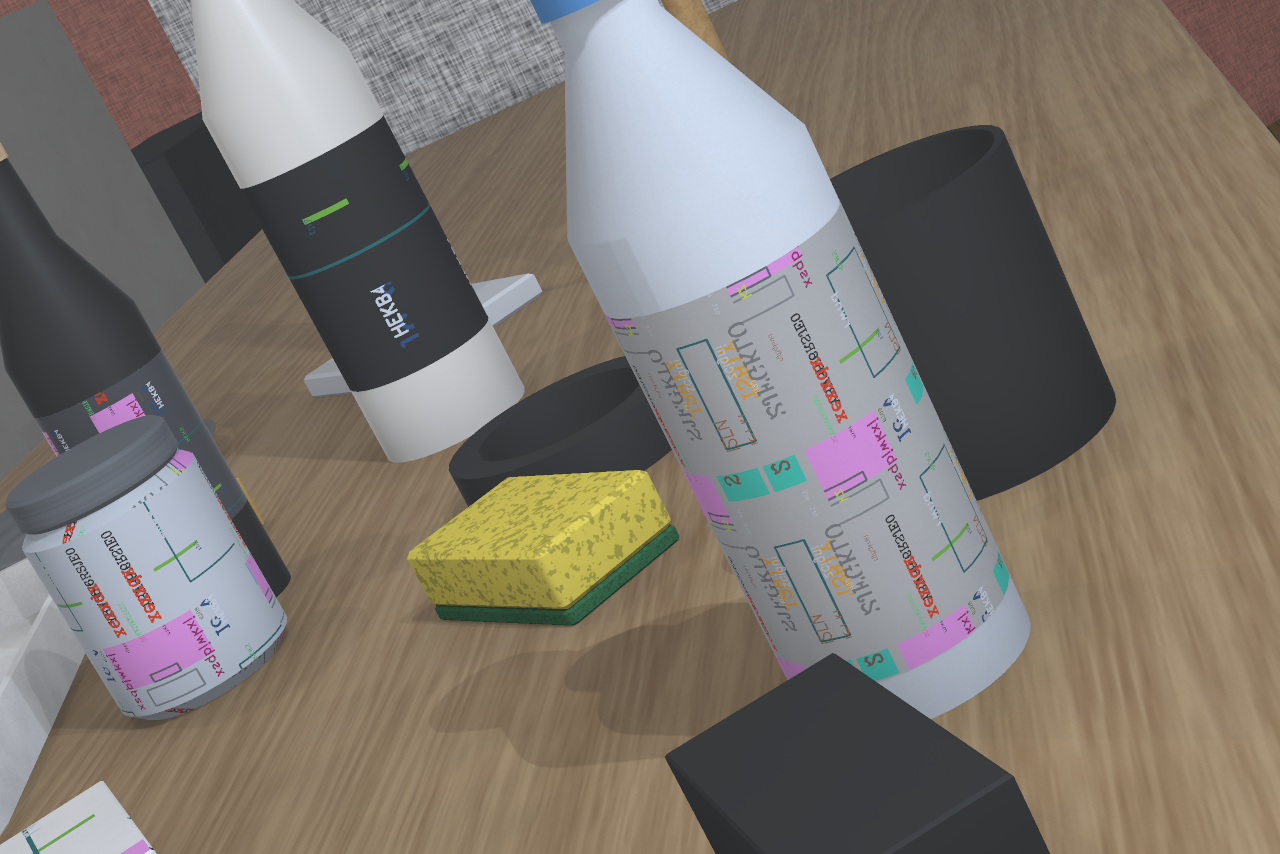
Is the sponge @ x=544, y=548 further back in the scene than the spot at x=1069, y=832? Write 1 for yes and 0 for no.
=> 1
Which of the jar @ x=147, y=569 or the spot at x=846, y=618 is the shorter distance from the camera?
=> spot at x=846, y=618
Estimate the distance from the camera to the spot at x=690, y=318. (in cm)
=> 48.9
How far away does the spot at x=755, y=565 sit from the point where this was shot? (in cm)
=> 51.9
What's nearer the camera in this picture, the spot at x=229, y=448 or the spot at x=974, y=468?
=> spot at x=974, y=468
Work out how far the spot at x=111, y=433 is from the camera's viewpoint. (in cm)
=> 81.4
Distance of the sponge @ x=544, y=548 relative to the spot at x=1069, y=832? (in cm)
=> 27.4
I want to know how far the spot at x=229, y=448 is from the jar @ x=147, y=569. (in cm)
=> 43.0
